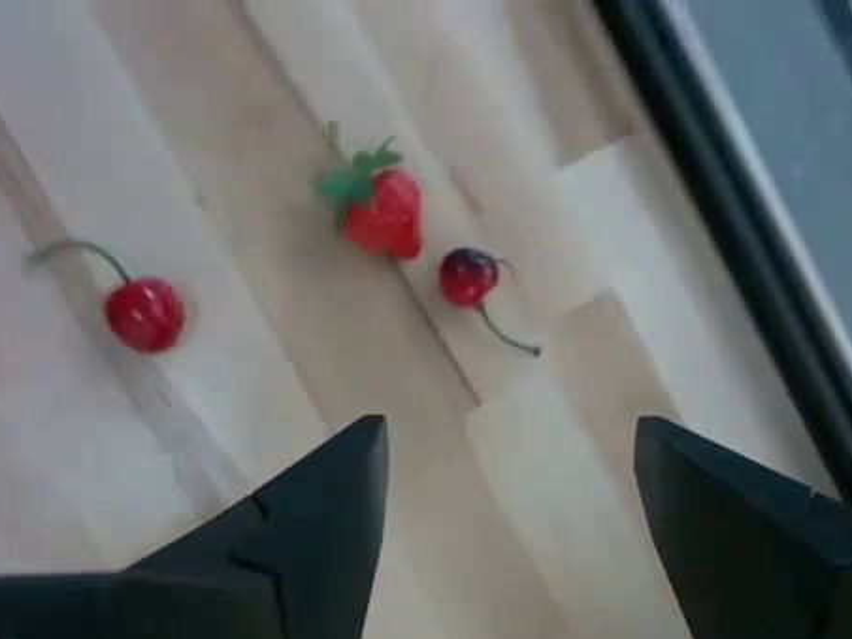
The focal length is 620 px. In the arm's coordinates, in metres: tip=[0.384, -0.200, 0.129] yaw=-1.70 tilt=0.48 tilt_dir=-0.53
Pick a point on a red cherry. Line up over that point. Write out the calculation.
Red cherry: pixel (144, 310)
Where the gripper would land: (428, 411)
Gap right in the image ≈ -0.097 m
Gap up in the image ≈ 0.035 m
Image right, in the arm's axes = (cos(yaw), sin(yaw)) = (cos(-1.70), sin(-1.70)) = (-0.129, -0.992)
Image up, in the arm's axes = (-sin(yaw), cos(yaw)) = (0.992, -0.129)
Move = gap right × image right + gap up × image up = -0.097 × (-0.129, -0.992) + 0.035 × (0.992, -0.129) = (0.047, 0.092) m
Target = tip + move = (0.384, -0.200) + (0.047, 0.092) = (0.431, -0.108) m
Distance to move = √(0.047² + 0.092²) = 0.103 m
Already lined up (within 0.02 m)? 0.103 ≥ 0.02, so no
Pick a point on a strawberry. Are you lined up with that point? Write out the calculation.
Strawberry: pixel (374, 195)
Where the gripper would land: (428, 411)
Gap right in the image ≈ -0.023 m
Gap up in the image ≈ 0.076 m
Image right, in the arm's axes = (cos(yaw), sin(yaw)) = (cos(-1.70), sin(-1.70)) = (-0.129, -0.992)
Image up, in the arm's axes = (-sin(yaw), cos(yaw)) = (0.992, -0.129)
Move = gap right × image right + gap up × image up = -0.023 × (-0.129, -0.992) + 0.076 × (0.992, -0.129) = (0.078, 0.013) m
Target = tip + move = (0.384, -0.200) + (0.078, 0.013) = (0.462, -0.187) m
Distance to move = √(0.078² + 0.013²) = 0.079 m
Lined up (within 0.02 m)? 0.079 ≥ 0.02, so no
